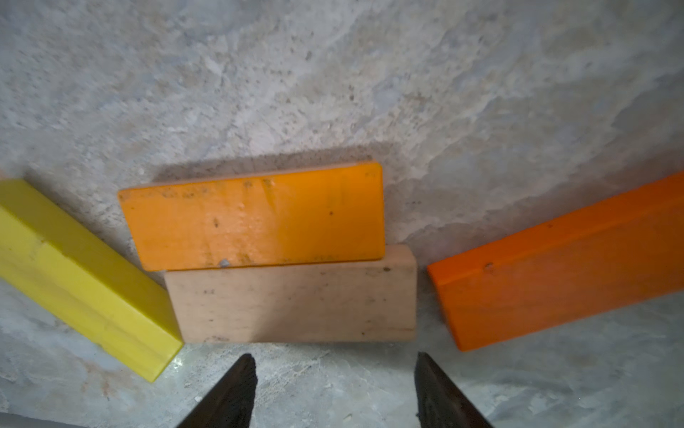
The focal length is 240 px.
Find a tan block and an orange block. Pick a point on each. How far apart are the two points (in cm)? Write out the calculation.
Tan block: pixel (326, 302), depth ≈ 8.4 cm
Orange block: pixel (599, 259), depth ≈ 7.4 cm
Offset across the image ≈ 8.7 cm
Depth offset = 8.4 - 7.4 = 1.0 cm
Straight-line distance = √(offset across the image² + depth offset²) = √(8.7² + 1.0²) = 8.8 cm
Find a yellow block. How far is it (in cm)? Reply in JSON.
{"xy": [58, 263], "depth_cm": 9.0}
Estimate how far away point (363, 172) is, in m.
0.069
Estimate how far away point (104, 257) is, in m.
0.098
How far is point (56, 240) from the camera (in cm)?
9.0
